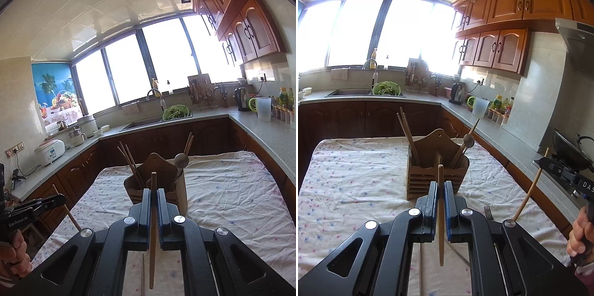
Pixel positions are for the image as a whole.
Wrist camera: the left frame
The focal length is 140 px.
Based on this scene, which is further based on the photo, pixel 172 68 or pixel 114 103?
pixel 114 103

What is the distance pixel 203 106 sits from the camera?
1504 millimetres

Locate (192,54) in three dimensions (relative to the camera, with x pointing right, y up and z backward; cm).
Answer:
(60.2, 129.7, -154.7)

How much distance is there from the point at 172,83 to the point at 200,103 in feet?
1.777

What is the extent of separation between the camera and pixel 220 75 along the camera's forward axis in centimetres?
154.0

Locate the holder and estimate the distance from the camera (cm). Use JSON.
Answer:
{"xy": [164, 175], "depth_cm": 36.0}

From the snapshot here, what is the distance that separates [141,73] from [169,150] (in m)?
1.279

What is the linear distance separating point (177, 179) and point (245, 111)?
119.8 centimetres

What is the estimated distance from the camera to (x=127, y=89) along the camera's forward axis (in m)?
2.036

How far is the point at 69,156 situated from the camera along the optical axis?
4.030ft

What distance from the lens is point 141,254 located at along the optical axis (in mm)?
271

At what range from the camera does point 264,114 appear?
700 millimetres

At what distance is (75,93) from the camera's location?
212.7 cm

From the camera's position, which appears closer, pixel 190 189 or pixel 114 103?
pixel 190 189

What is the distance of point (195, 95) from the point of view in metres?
1.446

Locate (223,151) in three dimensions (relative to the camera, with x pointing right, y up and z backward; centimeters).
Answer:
(73.6, -2.2, -122.8)

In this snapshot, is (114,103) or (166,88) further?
(114,103)

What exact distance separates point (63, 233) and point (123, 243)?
0.502 m
